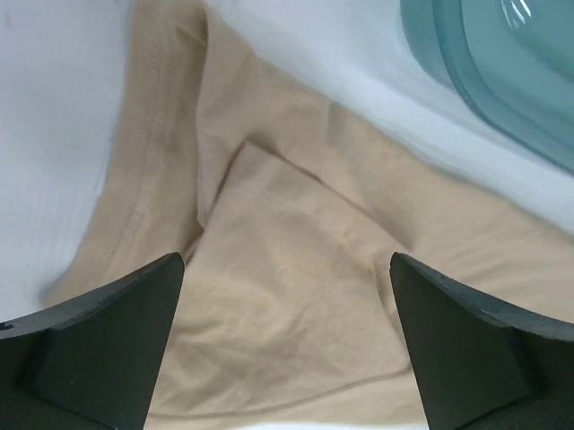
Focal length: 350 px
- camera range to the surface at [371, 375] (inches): 12
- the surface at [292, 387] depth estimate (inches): 11
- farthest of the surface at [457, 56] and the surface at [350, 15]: surface at [457, 56]
